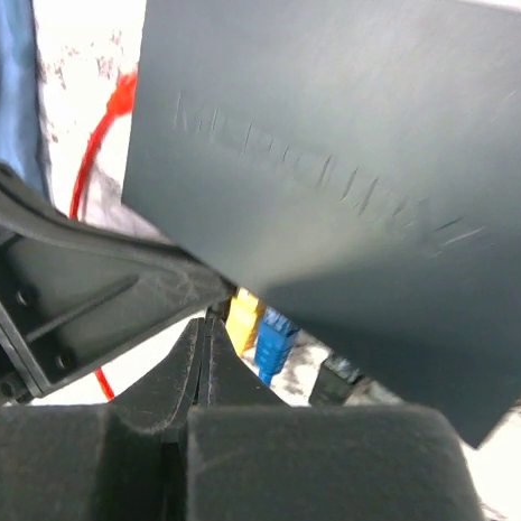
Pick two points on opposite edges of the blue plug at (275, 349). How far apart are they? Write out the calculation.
True span ≈ 1.3 cm
Endpoints: (257, 341), (287, 355)
Span in pixels = √((287 − 257)² + (355 − 341)²) = 33 px
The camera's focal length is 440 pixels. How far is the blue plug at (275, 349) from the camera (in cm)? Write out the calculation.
Distance = focal length × true span / span in pixels = 440 × 1.3 / 33 = 17.3 cm
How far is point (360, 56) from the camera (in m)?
0.110
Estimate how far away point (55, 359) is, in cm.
17.5
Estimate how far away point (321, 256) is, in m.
0.133
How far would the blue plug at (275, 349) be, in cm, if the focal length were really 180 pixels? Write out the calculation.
Distance = focal length × true span / span in pixels = 180 × 1.3 / 33 = 7.1 cm
